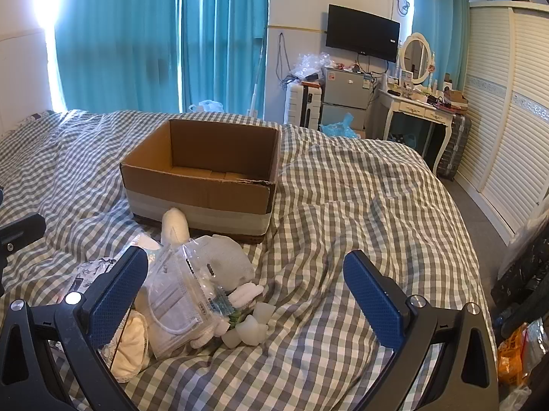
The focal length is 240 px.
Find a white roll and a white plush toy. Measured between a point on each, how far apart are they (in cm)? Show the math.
White roll: pixel (175, 225), depth ≈ 28.4 cm
White plush toy: pixel (225, 261), depth ≈ 23.7 cm
Gap across the image ≈ 7.3 cm
Depth gap = 28.4 - 23.7 = 4.7 cm
Distance = √(gap across the image² + depth gap²) = √(7.3² + 4.7²) = 8.7 cm
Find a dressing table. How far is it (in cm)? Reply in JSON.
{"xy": [419, 109], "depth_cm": 151.8}
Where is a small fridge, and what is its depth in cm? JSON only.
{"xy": [344, 94], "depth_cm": 169.4}
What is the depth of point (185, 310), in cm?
16.8
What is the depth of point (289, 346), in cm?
19.2
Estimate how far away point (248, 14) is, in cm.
184.5
